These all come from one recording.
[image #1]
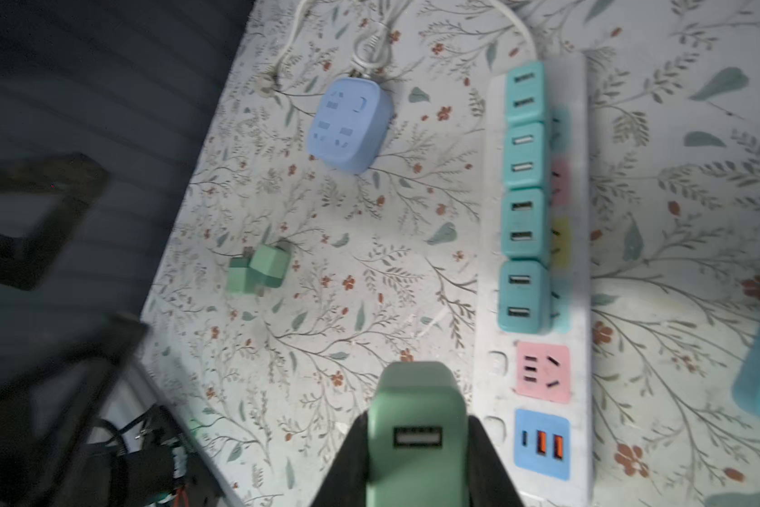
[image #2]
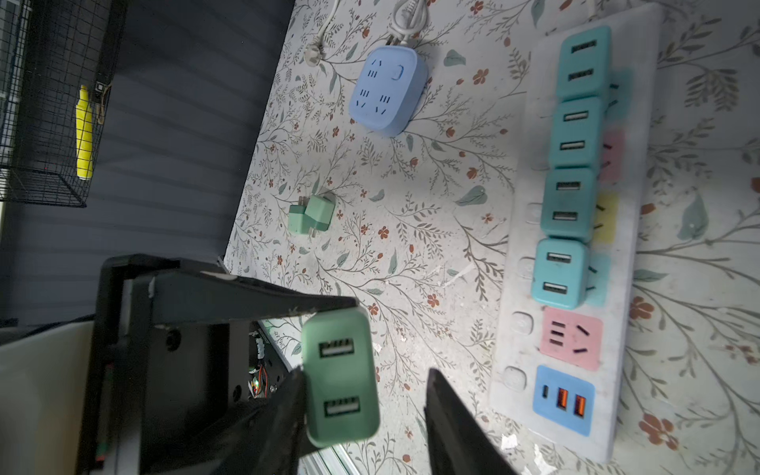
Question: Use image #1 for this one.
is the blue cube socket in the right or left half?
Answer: right

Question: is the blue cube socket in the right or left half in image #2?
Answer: right

